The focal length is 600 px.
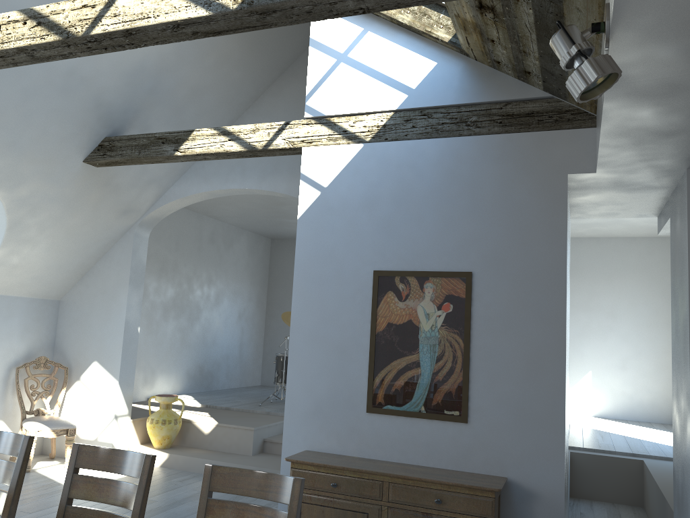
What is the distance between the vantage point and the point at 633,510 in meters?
6.05

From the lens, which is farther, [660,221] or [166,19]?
[660,221]

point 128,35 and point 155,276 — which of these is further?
point 155,276

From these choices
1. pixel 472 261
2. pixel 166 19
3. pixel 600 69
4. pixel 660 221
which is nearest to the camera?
pixel 600 69

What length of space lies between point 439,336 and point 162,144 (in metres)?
3.06

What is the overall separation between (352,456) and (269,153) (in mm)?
2562

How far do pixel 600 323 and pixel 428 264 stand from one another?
658 cm

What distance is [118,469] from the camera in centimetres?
277

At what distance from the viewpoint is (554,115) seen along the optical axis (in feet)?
13.8

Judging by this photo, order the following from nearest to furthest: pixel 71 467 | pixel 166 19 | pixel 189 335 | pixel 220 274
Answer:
pixel 71 467 < pixel 166 19 < pixel 189 335 < pixel 220 274

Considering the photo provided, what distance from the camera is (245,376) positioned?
11.3 m

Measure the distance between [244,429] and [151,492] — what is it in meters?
1.42

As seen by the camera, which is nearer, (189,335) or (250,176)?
(250,176)

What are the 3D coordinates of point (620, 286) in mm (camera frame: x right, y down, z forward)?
(4497, 446, 9763)

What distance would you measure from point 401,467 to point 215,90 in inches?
162

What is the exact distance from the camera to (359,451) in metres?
4.36

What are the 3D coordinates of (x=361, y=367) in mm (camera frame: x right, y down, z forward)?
(123, 809, 4441)

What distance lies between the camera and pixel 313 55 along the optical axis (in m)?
4.96

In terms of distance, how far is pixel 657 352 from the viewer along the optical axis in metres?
9.44

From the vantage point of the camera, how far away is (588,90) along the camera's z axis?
8.04 ft

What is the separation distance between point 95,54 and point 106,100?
209cm

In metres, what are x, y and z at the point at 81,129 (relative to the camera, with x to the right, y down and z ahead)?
(-2.40, -1.18, 5.45)

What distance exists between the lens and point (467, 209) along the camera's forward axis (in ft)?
14.2
